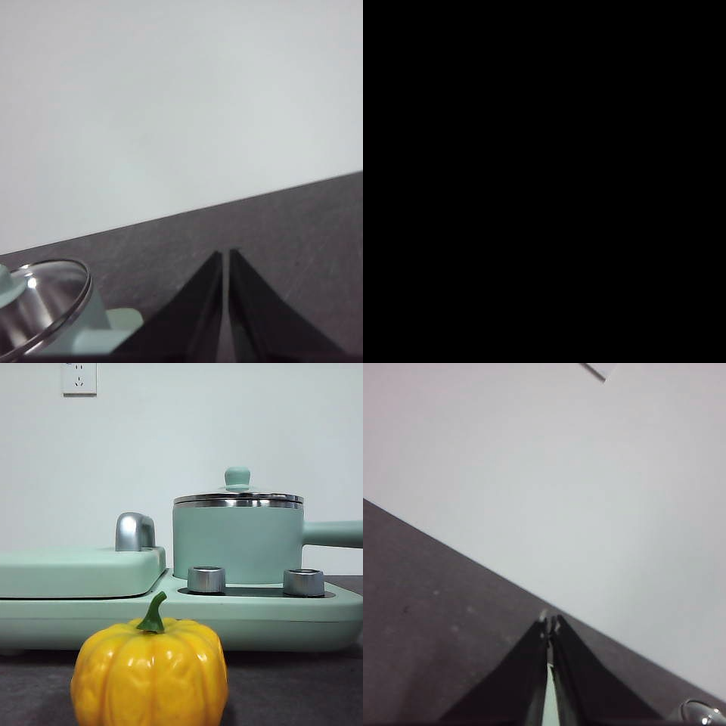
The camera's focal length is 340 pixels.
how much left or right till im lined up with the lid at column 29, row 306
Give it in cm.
Left: 20.6 centimetres.
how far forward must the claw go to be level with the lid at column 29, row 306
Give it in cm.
18.7 centimetres.
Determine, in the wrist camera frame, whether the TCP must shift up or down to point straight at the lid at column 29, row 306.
Down.
